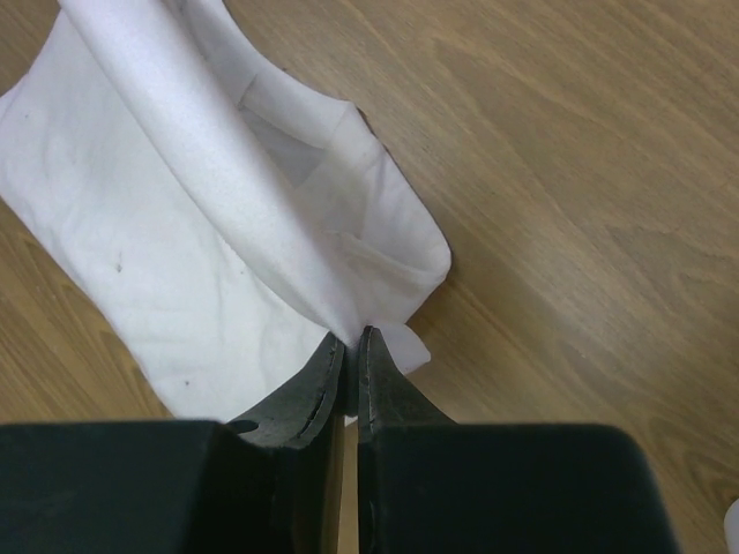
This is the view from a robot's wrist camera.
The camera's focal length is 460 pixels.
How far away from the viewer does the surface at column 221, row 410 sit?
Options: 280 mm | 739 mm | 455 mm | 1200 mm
280 mm
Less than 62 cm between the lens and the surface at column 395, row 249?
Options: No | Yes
Yes
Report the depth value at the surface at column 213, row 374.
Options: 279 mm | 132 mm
279 mm
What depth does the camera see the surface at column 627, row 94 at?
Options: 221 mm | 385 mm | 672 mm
221 mm
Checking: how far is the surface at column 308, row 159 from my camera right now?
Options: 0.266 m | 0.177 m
0.266 m
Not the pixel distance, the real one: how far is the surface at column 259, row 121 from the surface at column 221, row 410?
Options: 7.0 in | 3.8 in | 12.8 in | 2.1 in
7.0 in
